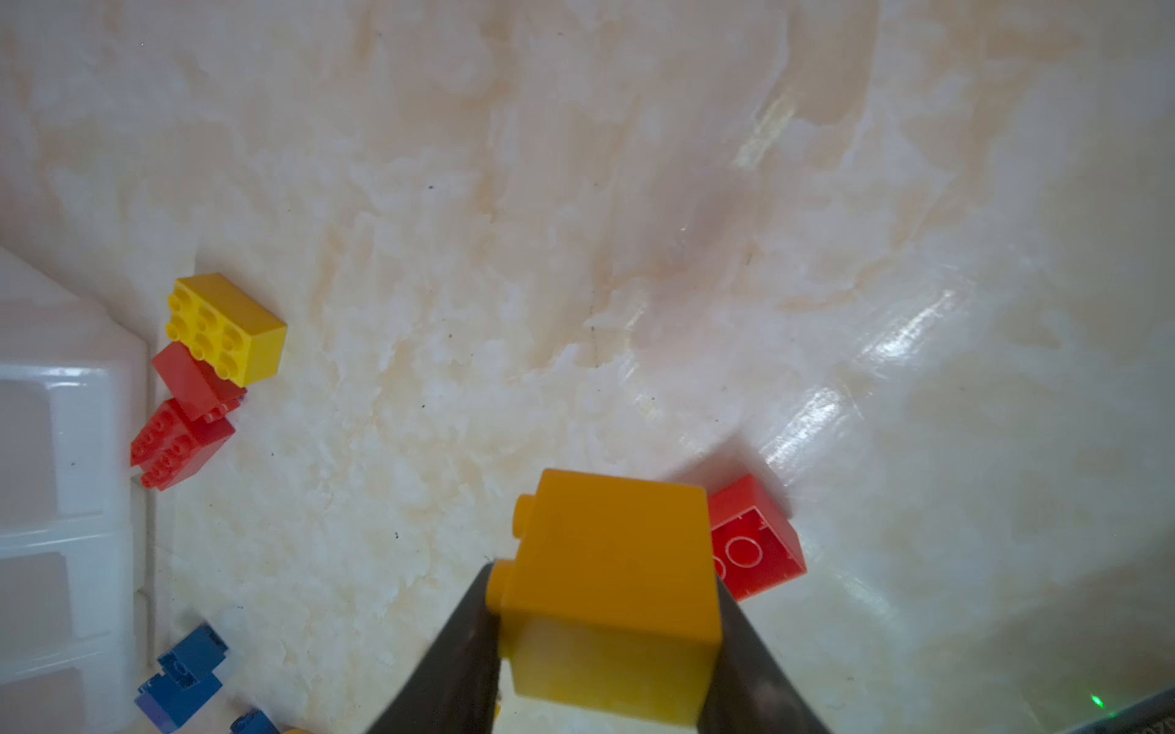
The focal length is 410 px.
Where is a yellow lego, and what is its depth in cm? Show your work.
Pixel: (601, 600)
Endpoints: (490, 580), (718, 609)
Size in the image = √((718 − 490)² + (609 − 580)²) = 230 px
Physical size ≈ 4.4 cm
Distance from the camera = focal length × physical size / size in the image = 410 × 4.4 / 230 = 7.8 cm
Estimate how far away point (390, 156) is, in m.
0.174
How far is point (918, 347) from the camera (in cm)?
14.1
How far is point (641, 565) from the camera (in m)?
0.077
